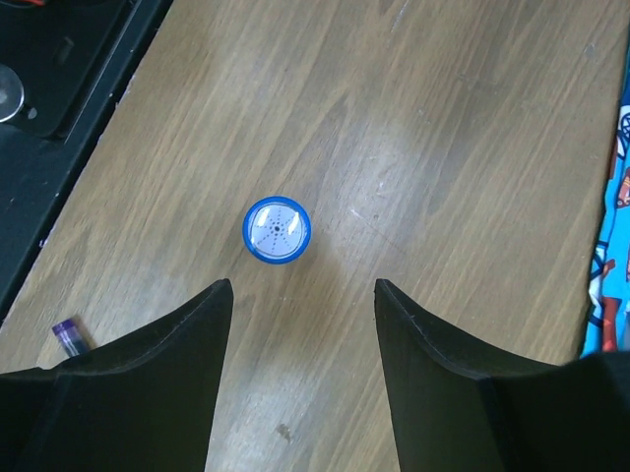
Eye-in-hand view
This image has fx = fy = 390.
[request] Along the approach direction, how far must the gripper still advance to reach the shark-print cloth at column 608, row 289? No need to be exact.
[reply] 4cm
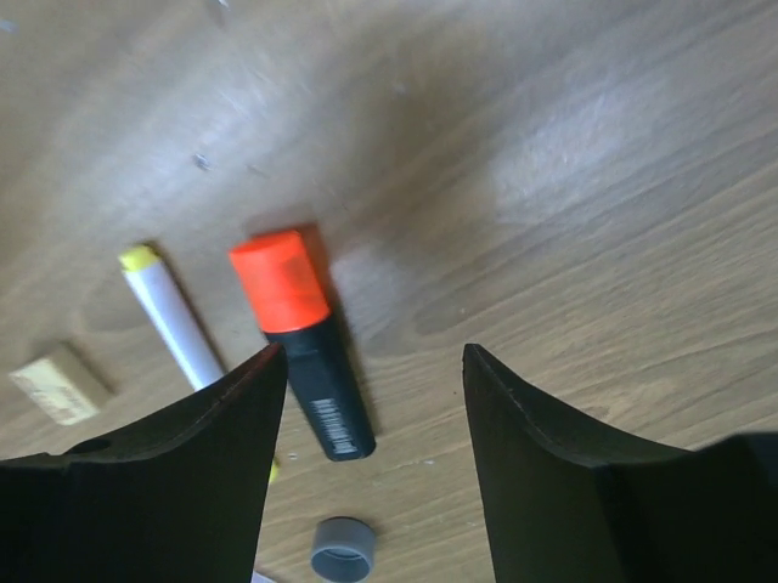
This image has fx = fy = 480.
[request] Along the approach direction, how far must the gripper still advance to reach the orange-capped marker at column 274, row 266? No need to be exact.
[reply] 3cm
